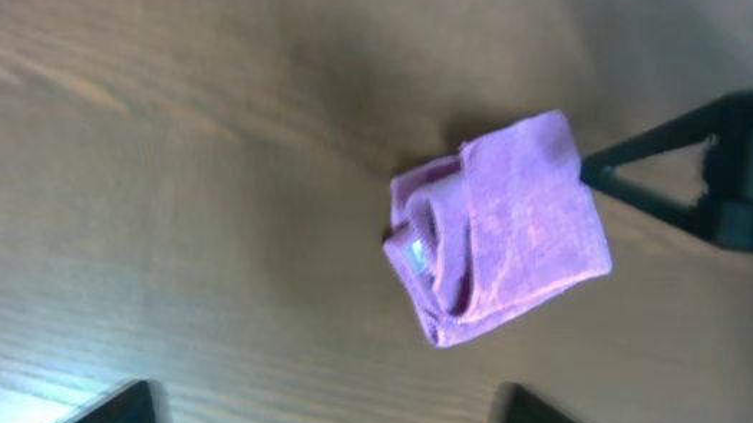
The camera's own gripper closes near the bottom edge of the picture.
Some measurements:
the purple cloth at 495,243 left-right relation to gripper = right
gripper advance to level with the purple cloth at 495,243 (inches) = 8.4
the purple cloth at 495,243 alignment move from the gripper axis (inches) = right: 4.6 / down: 2.7
